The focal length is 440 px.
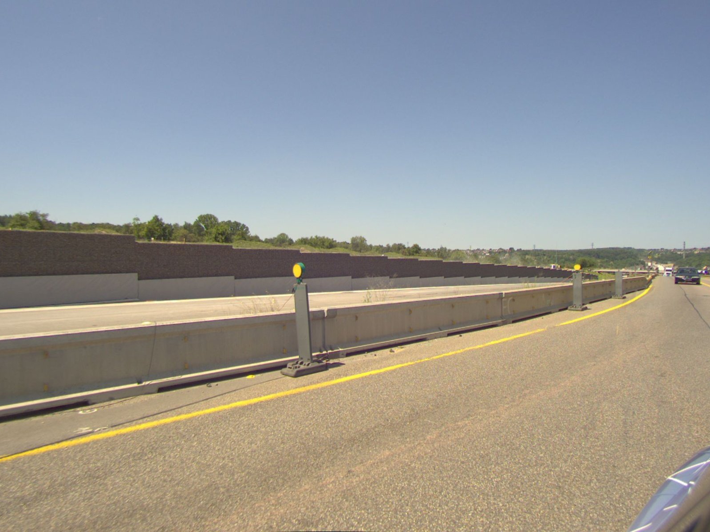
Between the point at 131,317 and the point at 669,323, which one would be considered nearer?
the point at 669,323

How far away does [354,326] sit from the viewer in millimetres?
7470

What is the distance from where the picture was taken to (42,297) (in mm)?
29340

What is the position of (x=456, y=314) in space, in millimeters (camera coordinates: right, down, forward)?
(2205, 1010, 9757)

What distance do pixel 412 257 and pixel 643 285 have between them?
155 ft

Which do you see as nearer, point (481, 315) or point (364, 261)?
point (481, 315)

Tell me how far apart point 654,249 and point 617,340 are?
6443cm

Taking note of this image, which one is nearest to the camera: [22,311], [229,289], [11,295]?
[22,311]

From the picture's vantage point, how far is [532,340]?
8.86 metres

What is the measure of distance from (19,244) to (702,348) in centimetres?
3527

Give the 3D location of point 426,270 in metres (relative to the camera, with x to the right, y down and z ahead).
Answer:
(12.43, 0.74, 78.24)

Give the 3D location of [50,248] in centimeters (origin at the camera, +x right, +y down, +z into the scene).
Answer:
(-2157, -123, 2992)

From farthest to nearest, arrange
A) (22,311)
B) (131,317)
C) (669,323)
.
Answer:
(22,311)
(131,317)
(669,323)

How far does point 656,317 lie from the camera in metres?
12.9

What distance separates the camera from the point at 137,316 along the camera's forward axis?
2224cm

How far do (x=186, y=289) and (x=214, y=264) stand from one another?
3.90 meters

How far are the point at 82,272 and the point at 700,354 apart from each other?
35.5 meters

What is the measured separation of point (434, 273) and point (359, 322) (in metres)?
74.7

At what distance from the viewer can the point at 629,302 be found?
58.8ft

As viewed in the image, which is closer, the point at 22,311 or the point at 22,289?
the point at 22,311

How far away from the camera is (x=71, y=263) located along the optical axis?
31.1m

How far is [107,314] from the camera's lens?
74.6 feet

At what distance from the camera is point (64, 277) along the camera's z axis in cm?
3047
